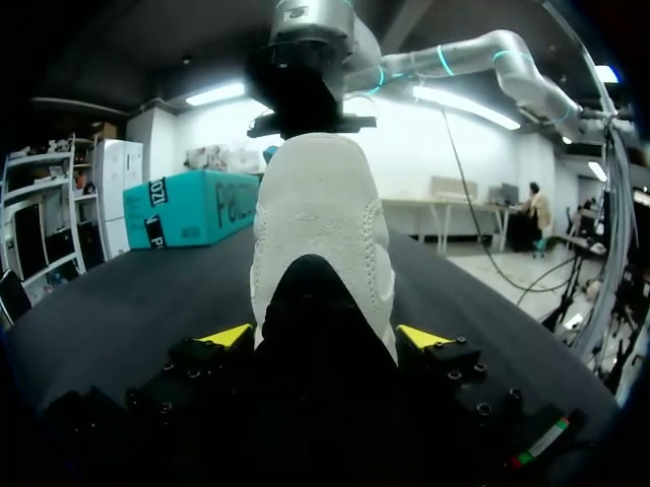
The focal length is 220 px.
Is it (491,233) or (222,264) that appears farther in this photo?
(491,233)

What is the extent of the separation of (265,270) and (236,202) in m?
0.486

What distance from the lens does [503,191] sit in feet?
9.450

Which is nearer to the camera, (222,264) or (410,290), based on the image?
(410,290)

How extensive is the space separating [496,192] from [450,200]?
1402mm

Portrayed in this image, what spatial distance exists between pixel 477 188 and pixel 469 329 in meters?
4.003

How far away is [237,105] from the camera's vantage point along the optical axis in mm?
2645

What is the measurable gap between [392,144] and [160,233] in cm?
320.9

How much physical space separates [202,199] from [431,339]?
430 millimetres

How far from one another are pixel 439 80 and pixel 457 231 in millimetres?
2452

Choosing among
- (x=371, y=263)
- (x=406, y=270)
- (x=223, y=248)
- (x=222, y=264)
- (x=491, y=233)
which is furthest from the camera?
(x=491, y=233)

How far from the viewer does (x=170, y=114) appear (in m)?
2.417

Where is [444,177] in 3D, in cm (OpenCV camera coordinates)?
(191.1, -115.9, 295.0)

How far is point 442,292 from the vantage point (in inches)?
7.76

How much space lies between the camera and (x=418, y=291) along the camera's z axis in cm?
20.4

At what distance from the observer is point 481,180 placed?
9.702ft

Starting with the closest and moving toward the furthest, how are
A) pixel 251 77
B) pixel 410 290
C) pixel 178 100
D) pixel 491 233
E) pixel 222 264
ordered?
pixel 251 77
pixel 410 290
pixel 222 264
pixel 178 100
pixel 491 233

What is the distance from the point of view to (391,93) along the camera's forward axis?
2646 millimetres

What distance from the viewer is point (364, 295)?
0.096m

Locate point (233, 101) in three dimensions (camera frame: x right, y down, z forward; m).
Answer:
(-1.494, -2.370, 2.627)

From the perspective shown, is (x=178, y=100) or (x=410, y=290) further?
(x=178, y=100)

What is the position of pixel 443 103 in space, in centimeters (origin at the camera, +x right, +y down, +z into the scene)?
(199.4, -246.1, 262.0)

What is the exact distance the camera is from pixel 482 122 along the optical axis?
2.700 meters
